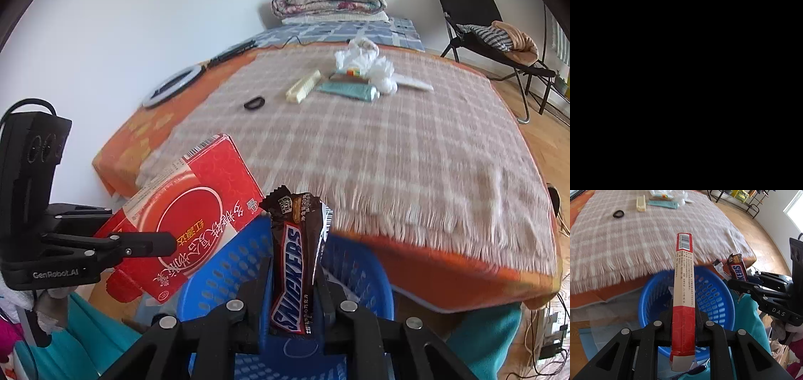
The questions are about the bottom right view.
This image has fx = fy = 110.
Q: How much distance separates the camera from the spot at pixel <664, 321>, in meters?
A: 0.079 meters
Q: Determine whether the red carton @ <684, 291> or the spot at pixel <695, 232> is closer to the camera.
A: the red carton @ <684, 291>
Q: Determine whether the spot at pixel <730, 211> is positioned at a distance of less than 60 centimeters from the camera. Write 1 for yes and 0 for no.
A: 0
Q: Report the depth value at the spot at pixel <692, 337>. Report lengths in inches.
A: 2.8 inches
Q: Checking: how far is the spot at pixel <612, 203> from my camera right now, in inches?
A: 8.1 inches
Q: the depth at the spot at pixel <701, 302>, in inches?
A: 16.1 inches
